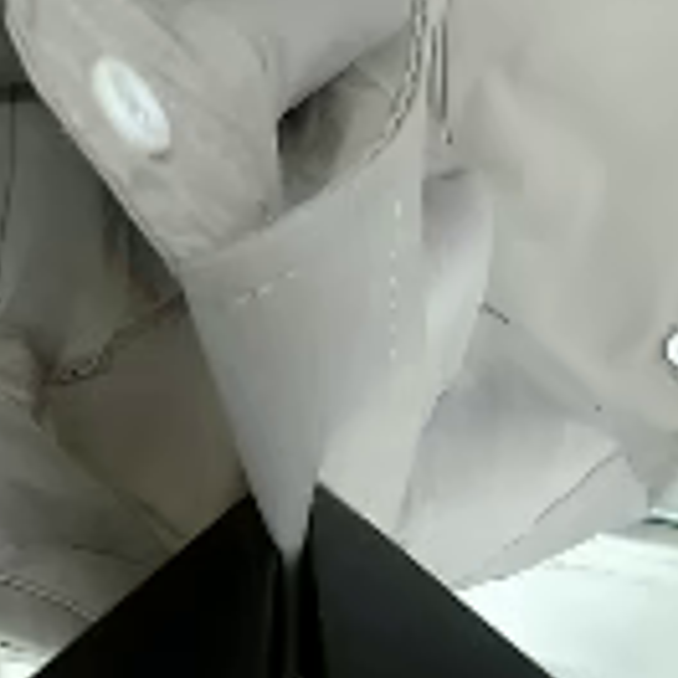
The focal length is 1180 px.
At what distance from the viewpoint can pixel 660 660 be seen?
449 mm

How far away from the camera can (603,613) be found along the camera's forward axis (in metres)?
0.444

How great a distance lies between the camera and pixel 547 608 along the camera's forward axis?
0.444 m

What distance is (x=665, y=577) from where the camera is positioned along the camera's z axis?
437mm

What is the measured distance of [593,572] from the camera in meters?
0.438

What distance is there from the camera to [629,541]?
0.432 metres

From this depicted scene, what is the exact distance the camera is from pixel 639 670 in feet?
1.478

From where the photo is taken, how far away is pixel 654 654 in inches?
17.63
